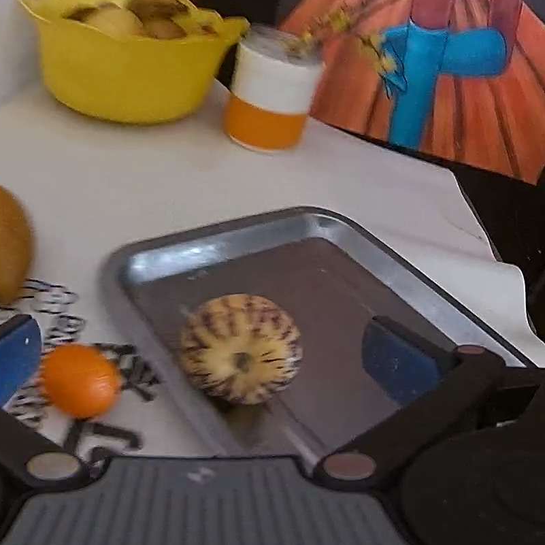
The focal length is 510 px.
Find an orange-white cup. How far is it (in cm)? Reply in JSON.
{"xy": [271, 97], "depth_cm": 43.9}
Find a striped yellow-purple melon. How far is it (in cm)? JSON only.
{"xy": [240, 350], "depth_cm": 20.2}
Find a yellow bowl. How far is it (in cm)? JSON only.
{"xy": [130, 67], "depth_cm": 39.6}
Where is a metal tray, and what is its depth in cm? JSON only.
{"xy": [266, 226], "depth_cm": 34.0}
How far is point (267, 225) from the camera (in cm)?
33.9
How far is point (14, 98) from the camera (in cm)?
46.0
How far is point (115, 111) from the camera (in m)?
0.432
